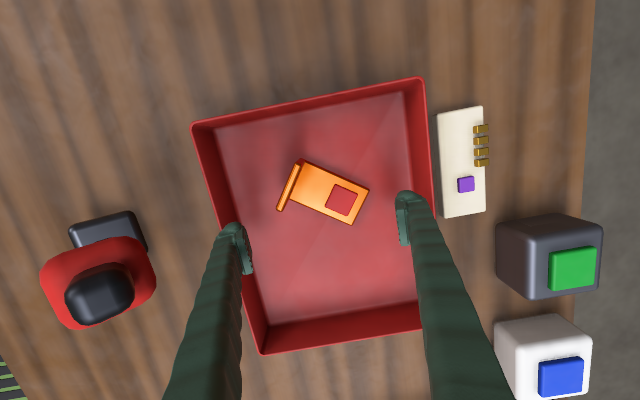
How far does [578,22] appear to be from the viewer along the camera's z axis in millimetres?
247

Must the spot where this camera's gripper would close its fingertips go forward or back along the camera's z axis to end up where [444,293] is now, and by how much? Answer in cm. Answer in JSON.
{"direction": "back", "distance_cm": 14.1}

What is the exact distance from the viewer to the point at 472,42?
25.1cm

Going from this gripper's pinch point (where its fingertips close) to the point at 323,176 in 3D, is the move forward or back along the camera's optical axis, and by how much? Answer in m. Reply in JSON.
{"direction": "forward", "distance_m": 0.038}

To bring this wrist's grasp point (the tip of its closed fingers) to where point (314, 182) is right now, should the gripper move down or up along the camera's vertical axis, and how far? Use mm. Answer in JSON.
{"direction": "up", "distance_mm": 45}

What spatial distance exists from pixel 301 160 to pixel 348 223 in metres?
0.10

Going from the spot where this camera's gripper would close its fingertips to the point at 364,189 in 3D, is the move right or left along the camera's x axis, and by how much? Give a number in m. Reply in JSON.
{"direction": "right", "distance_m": 0.049}

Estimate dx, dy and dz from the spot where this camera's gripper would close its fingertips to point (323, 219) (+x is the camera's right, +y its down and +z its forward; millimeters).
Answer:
(3, -1, 59)

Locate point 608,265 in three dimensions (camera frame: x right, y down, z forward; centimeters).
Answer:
(143.1, 32.5, 118.3)

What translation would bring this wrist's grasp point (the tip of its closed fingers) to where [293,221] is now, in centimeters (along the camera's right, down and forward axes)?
(-3.4, 0.1, 5.9)

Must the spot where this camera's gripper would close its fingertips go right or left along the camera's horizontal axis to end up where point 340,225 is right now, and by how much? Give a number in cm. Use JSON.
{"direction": "right", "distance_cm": 2.4}

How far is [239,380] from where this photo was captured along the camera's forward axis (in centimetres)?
9.4

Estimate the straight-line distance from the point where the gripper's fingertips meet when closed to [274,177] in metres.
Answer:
0.09

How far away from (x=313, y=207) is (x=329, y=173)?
0.144 ft

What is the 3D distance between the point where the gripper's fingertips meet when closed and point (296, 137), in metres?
0.11

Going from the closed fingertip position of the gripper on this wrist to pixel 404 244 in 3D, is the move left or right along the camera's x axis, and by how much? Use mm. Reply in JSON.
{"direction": "right", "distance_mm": 67}

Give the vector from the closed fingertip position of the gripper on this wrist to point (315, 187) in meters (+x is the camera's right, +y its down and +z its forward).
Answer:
(-0.007, -0.039, 0.041)

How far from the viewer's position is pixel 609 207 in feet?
3.65

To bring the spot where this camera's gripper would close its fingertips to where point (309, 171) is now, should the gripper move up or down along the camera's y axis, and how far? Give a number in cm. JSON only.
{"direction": "up", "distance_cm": 5.7}

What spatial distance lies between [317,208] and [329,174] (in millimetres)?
42
